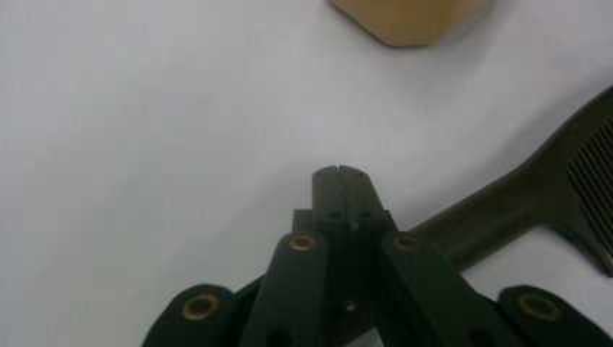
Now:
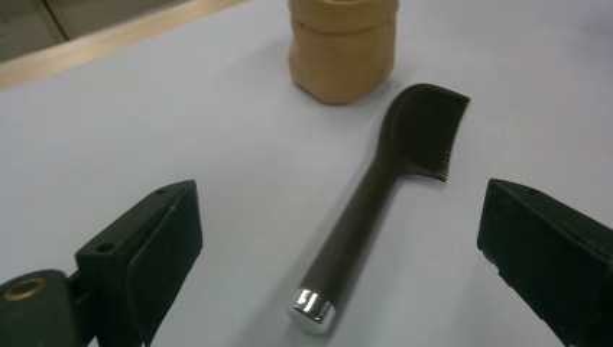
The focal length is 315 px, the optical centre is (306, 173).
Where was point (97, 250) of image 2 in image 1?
on the gripper
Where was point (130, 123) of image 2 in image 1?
[55, 105]
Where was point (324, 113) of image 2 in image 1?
[388, 66]
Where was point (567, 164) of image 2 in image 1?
out of view
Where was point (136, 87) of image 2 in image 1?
[54, 25]
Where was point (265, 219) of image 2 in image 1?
hidden
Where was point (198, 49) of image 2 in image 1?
out of view
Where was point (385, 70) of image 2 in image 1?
out of view
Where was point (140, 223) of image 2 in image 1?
on the gripper
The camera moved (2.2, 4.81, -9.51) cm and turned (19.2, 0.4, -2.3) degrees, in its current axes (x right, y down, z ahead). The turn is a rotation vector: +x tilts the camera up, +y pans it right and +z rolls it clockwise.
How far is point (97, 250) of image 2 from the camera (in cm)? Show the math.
In image 1: it moves with the camera, so can't triangulate
Estimated depth ≈ 6.0 cm
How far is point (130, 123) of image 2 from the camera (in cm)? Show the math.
In image 1: (55, 105)
Lens distortion: small
Corrected for the turn = (55, 105) rotated by (-19.2, -0.4, 2.3) degrees = (57, 202)
Shift in y = 202 - 123 = 79 px
Pixels from centre = 202 - 173 = 29 px
Depth = (focal length * move down - pixels from centre * move ahead) / shift = (315 * 4.81 - 29 * (-9.51)) / 79 = (1515.15 - (-275.79)) / 79 = 1790.94 / 79 = 22.7 cm
